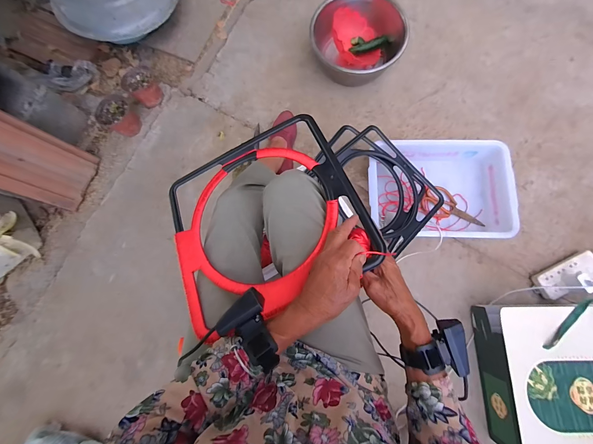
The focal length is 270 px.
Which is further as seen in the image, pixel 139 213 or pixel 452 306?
pixel 139 213

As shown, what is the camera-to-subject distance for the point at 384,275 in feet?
1.281

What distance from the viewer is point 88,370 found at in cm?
87.6

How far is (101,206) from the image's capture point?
0.967 metres

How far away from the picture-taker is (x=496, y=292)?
830 millimetres

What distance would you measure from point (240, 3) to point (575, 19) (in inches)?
50.46

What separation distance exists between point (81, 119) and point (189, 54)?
0.496 m

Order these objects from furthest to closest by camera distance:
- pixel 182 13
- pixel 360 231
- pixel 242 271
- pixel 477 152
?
pixel 182 13 > pixel 477 152 > pixel 242 271 > pixel 360 231

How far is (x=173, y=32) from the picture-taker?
1.108m

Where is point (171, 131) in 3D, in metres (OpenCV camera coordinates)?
(-0.454, -0.329, 0.982)

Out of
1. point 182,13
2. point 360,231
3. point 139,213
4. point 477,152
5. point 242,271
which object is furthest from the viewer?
point 182,13

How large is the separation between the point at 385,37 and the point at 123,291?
4.150ft

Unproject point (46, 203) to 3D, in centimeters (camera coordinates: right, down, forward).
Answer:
(-92.8, -6.8, 100.4)

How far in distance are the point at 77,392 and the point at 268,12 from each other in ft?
4.946

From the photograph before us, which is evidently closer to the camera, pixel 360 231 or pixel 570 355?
pixel 360 231

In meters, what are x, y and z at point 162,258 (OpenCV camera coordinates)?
(-0.475, 0.129, 0.962)

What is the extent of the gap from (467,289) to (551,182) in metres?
0.476

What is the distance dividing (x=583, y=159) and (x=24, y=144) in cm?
183.6

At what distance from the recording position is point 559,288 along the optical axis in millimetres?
797

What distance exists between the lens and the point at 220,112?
98.9 centimetres

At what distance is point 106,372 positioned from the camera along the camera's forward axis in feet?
2.886

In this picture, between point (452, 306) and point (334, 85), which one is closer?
point (452, 306)

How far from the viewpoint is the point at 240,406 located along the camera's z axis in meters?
0.337
